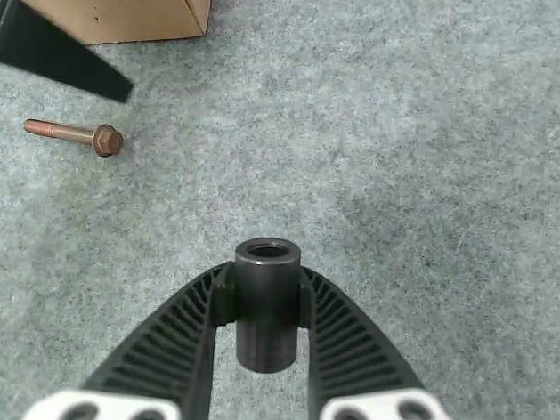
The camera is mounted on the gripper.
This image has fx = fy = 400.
Prompt: What distance is pixel x=182, y=320 from the camera at?
A) 3.3 centimeters
B) 5.8 centimeters
C) 17.8 centimeters
D) 10.1 centimeters
Response: D

Prompt: what depth is pixel x=21, y=286 at
A) 12.3 centimeters
B) 48.9 centimeters
C) 97.5 centimeters
D) 24.5 centimeters
Response: D

Prompt: Distance of pixel x=111, y=129 from the lens?
A) 37.3 centimeters
B) 25.4 centimeters
Response: B

Prompt: how far away is pixel x=74, y=279 from the camera in this shot
A) 41.5 centimeters
B) 24.1 centimeters
Response: B

Prompt: Between pixel x=402, y=127 and pixel x=291, y=353, what's closest to the camera?
A) pixel x=402, y=127
B) pixel x=291, y=353
Response: B

